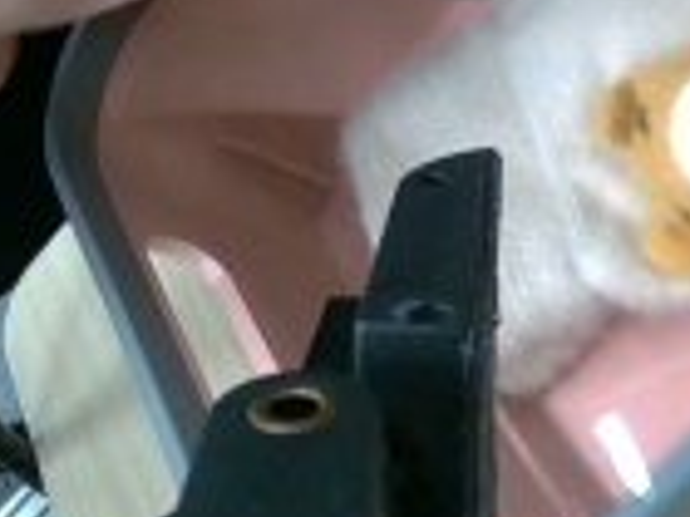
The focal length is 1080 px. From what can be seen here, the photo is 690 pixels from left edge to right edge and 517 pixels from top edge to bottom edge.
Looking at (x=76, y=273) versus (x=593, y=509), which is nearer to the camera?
(x=593, y=509)

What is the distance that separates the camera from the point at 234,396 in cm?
7.4

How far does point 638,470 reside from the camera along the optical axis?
0.240m

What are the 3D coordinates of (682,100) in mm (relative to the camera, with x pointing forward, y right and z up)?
(201, 66, 31)

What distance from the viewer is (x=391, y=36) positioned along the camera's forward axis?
1.013ft

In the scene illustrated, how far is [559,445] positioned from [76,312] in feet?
0.690

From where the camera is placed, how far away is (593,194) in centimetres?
22.4

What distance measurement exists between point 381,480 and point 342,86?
0.254m

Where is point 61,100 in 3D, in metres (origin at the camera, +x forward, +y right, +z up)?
(0.269, -0.067, 0.039)

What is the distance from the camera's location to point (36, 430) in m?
0.401

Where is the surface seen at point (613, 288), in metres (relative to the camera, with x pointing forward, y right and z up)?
(0.222, 0.057, -0.006)

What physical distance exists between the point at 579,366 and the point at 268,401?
0.186 meters

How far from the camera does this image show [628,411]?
24.2 centimetres

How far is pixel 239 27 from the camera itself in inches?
11.24

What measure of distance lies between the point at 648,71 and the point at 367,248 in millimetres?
116

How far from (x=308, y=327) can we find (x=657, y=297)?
0.097 m

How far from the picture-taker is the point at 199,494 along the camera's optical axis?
65 mm

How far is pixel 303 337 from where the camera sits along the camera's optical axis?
276mm
